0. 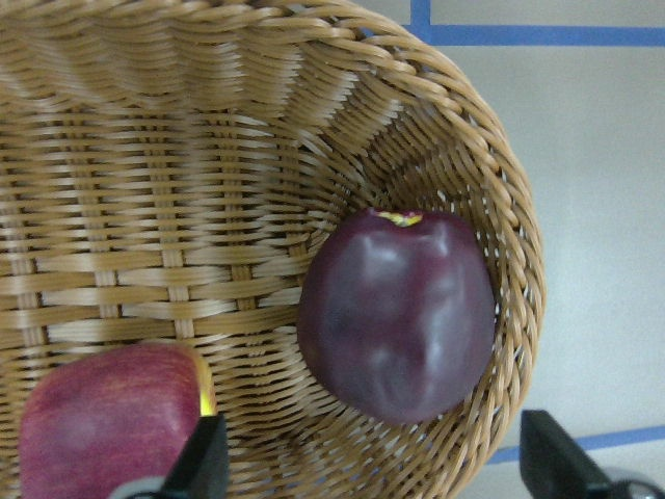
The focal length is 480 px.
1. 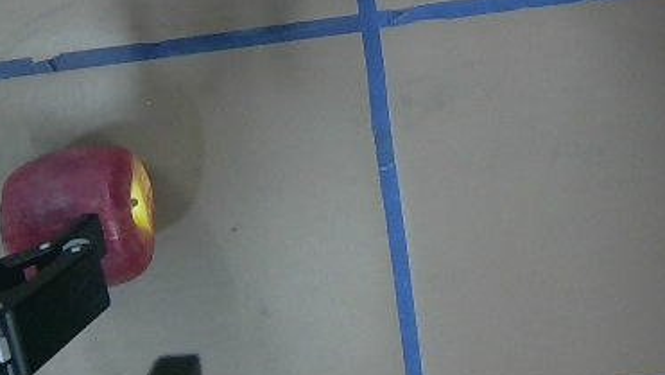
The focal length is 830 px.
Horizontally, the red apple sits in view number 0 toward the left.
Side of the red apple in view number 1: left.
